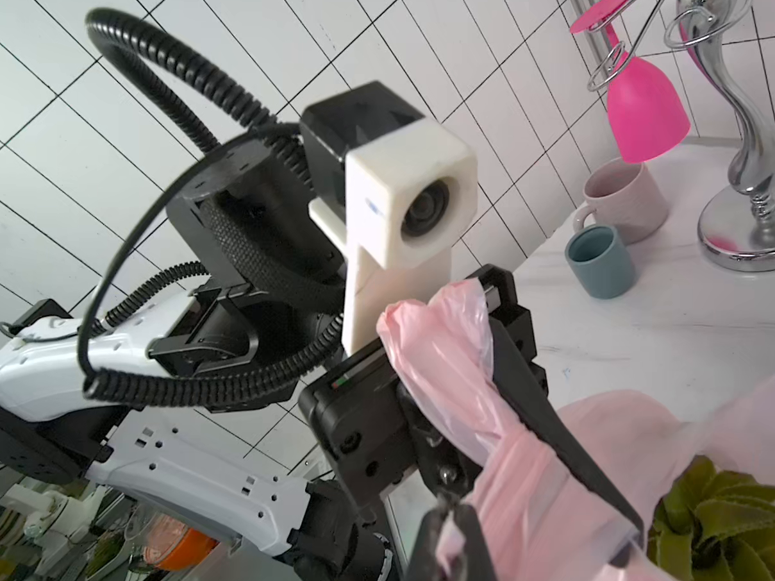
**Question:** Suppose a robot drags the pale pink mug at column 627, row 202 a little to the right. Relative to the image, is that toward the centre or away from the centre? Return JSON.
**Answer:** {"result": "away from the centre"}

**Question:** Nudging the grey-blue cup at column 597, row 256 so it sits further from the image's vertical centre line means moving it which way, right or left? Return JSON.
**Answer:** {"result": "right"}

